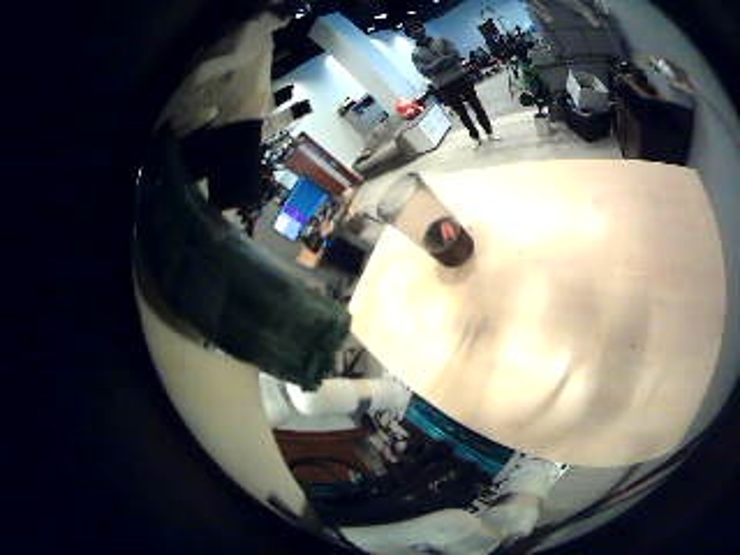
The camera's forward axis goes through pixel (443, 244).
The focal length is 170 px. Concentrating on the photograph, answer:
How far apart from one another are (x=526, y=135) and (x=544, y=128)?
0.837 ft

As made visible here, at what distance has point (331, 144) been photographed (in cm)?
324.3

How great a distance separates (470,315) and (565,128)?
218.2 cm

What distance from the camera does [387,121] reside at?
295.8 cm

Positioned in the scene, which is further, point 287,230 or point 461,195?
point 287,230

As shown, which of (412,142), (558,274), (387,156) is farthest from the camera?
(387,156)

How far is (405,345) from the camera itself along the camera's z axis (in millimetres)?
448

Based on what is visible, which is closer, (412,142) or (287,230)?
(287,230)

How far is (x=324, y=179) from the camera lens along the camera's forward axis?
3.40m

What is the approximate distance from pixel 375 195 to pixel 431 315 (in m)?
3.20

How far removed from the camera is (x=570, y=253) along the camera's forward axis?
334 millimetres

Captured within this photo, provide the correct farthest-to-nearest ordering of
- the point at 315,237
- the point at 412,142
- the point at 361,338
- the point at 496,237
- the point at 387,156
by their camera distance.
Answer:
the point at 387,156
the point at 412,142
the point at 315,237
the point at 361,338
the point at 496,237

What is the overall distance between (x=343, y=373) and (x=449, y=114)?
4596 millimetres

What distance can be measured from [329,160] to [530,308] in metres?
4.67

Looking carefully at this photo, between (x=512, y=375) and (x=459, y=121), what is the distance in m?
3.69

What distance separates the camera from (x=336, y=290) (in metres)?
2.20

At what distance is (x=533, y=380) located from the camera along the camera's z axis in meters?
0.26

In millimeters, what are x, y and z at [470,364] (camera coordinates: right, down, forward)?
(59, 267, 336)

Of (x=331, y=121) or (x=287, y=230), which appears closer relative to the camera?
(x=287, y=230)

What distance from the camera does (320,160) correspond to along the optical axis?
3.20 m

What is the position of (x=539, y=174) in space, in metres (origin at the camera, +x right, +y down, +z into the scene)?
(0.299, -0.218, 0.475)

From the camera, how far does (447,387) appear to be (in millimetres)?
332

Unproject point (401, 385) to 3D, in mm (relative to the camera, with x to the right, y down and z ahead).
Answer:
(-132, 433, 433)
